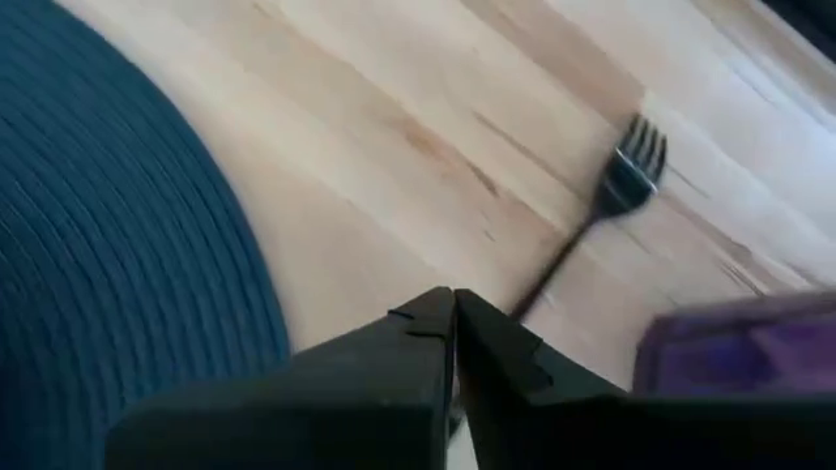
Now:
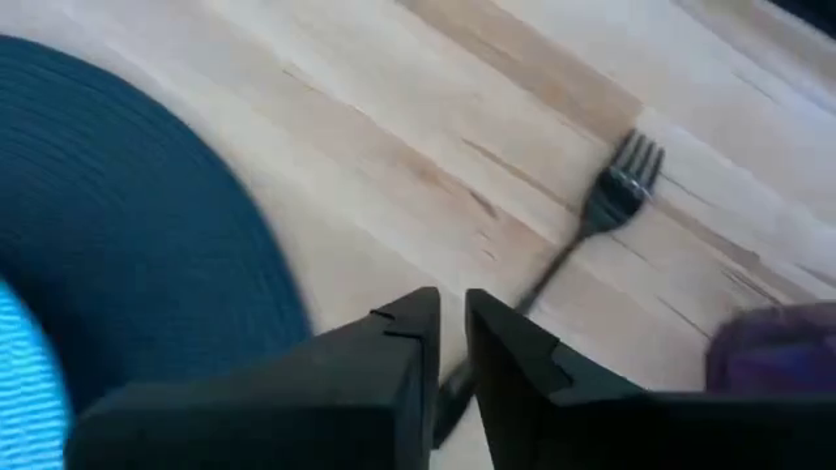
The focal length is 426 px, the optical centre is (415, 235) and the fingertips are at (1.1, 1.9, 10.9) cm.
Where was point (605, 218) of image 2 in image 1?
[613, 207]
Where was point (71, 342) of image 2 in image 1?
out of view
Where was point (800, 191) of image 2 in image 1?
[791, 191]
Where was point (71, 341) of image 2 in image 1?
out of view
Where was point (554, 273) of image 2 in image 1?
[561, 262]
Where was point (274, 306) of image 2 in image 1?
[237, 290]
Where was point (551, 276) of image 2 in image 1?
[559, 264]
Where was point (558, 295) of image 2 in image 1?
[564, 286]
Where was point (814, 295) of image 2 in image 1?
[794, 289]
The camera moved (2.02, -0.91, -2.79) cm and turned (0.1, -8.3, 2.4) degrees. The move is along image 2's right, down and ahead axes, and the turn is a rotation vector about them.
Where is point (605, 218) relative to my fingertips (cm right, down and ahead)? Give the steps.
In image 1: (613, 207)
Lens distortion: small
Without the rotation = (613, 207) rotated by (-0.1, 8.3, -2.4) degrees = (693, 195)
Shift in x = 693 - 605 = 88 px
Pixels from centre = 693 - 415 = 278 px
Depth = (focal length * move right - pixels from centre * move ahead) / shift = (426 * 2.02 - 278 * (-2.79)) / 88 = (860.52 - (-775.62)) / 88 = 1636.14 / 88 = 18.6 cm
Right of the camera = (x - centre x) * depth / focal length = (605 - 415) * 18.6 / 426 = 8.3 cm
Down from the camera = (y - centre y) * depth / focal length = (218 - 235) * 18.6 / 426 = -0.7 cm
Offset = (right, down, depth) - fingertips = (8.3, -0.7, 18.6) - (1.1, 1.9, 10.9) = (7.2, -2.6, 7.7) cm
Would the fingertips close on that exact spot? no
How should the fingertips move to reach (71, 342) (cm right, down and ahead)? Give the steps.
In image 1: out of view, so can't triangulate
Estimated depth ≈ 15.6 cm
Right of the camera ≈ -12.8 cm
Down from the camera ≈ 4.0 cm
Offset = (right, down, depth) - fingertips = (-12.8, 4.0, 15.6) - (1.1, 1.9, 10.9) = (-13.9, 2.1, 4.7) cm
Would the fingertips close on that exact spot? no
